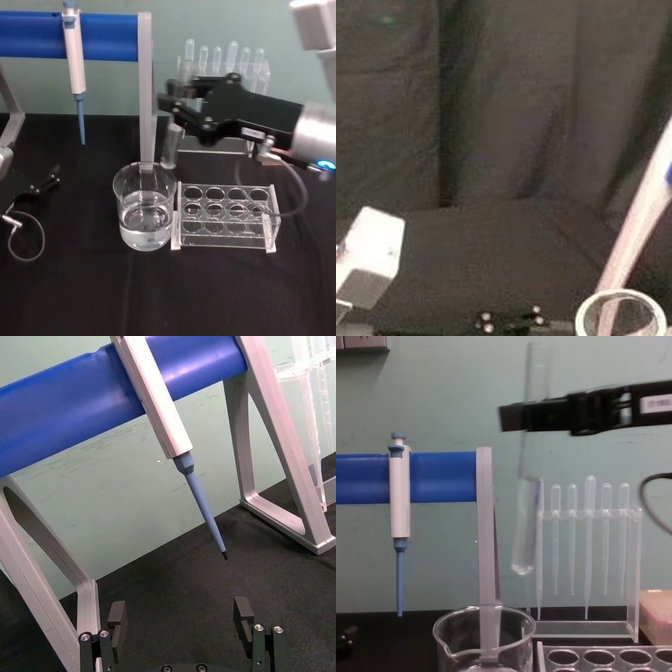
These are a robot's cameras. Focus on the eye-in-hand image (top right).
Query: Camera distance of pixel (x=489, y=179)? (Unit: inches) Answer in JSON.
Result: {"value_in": 35.8}
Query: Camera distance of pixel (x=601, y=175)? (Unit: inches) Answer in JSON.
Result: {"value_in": 36.6}
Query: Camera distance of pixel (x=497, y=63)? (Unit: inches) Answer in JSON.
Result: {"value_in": 32.7}
